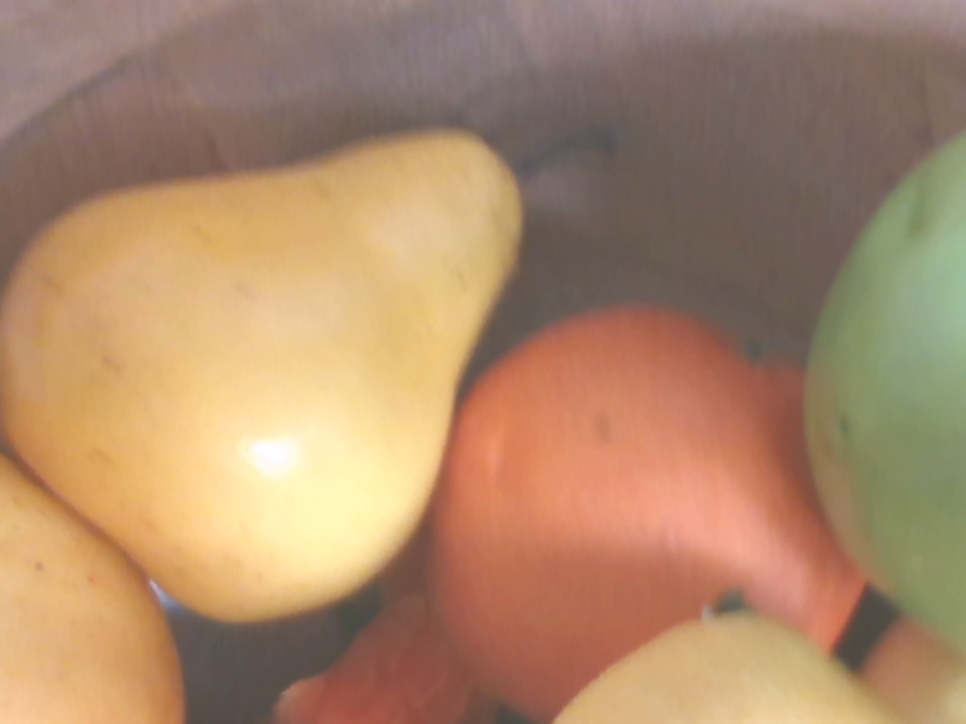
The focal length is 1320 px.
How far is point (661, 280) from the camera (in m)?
0.247
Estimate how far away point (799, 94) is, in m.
0.228
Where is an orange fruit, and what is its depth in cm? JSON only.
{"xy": [622, 496], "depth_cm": 20.3}
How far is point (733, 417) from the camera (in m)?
0.209
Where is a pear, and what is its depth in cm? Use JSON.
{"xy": [254, 363], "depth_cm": 19.0}
